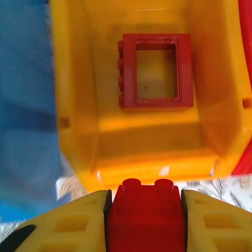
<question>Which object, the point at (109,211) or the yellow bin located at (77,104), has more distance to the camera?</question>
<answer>The yellow bin located at (77,104), by depth.</answer>
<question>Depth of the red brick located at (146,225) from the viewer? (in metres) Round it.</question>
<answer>0.07 metres from the camera.</answer>
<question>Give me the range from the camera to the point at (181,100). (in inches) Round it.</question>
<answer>Roughly 7 inches from the viewpoint.</answer>
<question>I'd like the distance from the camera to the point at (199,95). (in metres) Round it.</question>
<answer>Close to 0.18 metres.</answer>
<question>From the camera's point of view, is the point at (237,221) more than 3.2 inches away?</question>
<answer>No.</answer>
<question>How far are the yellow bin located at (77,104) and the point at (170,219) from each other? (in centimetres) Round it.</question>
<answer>About 9 centimetres.</answer>
